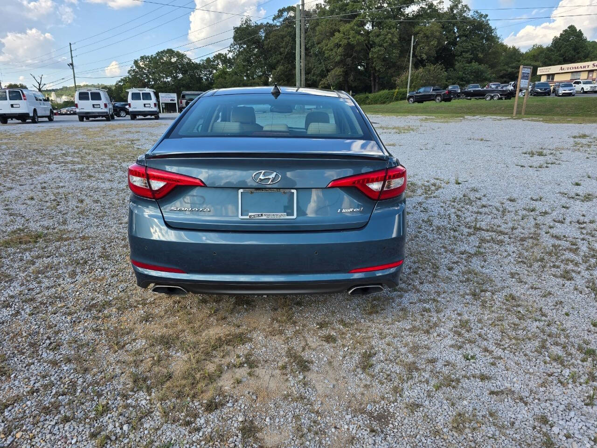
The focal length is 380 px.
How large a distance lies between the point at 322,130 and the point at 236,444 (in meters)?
2.02

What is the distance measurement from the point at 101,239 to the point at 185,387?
9.08ft

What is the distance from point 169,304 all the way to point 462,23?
80.0 meters

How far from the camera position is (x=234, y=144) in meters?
2.31

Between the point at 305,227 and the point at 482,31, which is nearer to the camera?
the point at 305,227

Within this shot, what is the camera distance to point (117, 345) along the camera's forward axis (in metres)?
2.47

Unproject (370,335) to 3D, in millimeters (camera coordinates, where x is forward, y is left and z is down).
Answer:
(2611, -491, 757)

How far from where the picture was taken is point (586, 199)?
5.45 meters

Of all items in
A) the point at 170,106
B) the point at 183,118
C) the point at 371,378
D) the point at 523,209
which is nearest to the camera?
the point at 371,378

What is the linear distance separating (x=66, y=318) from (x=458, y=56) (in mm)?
77734

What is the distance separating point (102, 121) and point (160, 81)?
57310mm

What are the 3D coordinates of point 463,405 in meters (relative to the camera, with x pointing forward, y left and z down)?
(2.00, -0.86, 0.95)

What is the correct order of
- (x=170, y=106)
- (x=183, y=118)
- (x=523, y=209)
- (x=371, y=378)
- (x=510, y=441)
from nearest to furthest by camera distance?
1. (x=510, y=441)
2. (x=371, y=378)
3. (x=183, y=118)
4. (x=523, y=209)
5. (x=170, y=106)

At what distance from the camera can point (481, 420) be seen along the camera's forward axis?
6.26ft

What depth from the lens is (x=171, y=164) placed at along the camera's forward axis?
2232 mm

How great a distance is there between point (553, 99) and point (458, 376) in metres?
34.6

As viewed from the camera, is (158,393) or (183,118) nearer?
(158,393)

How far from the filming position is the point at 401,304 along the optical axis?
9.79ft

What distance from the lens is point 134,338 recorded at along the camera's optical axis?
2.54m

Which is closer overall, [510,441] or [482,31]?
[510,441]

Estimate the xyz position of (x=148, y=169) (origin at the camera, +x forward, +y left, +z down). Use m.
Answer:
(2.27, 0.89, -0.32)

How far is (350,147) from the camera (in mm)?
2373

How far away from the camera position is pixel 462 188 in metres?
6.19
